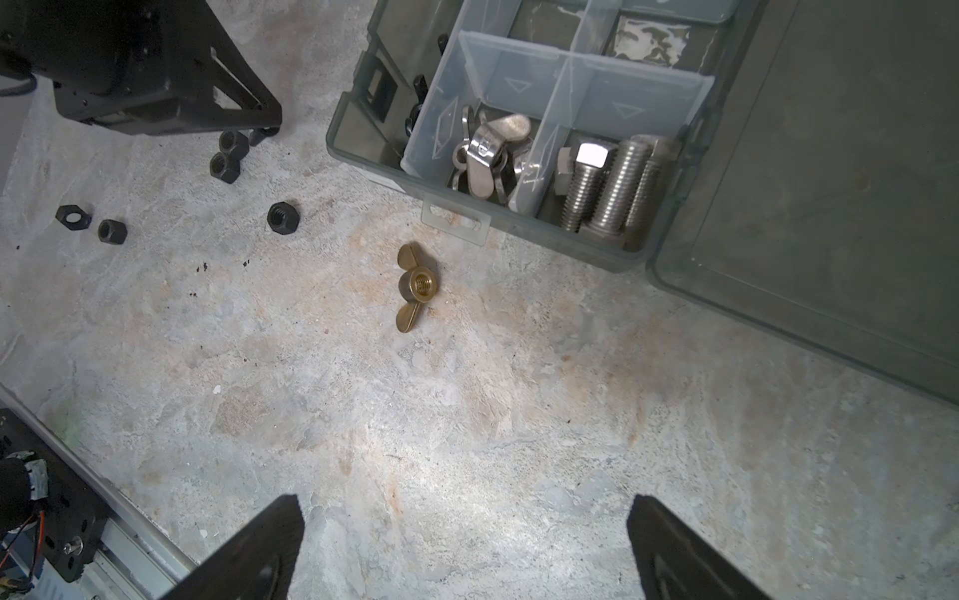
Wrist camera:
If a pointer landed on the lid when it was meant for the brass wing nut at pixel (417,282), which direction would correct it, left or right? Left
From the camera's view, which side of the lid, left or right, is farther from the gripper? Right
